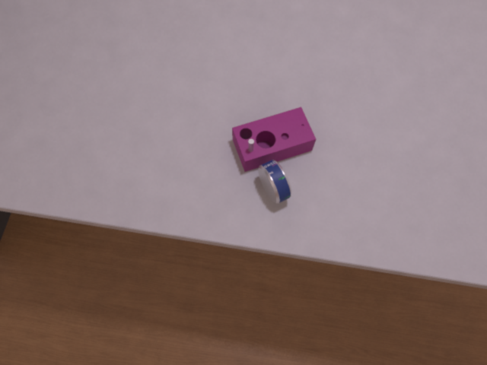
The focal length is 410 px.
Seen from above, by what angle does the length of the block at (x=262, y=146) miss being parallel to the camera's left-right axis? around 19 degrees
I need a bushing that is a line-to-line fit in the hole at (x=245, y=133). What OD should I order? around 2.7 centimeters
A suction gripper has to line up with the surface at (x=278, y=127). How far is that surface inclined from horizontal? around 0 degrees
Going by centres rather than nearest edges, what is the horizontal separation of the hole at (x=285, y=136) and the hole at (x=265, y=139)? around 4.1 centimeters
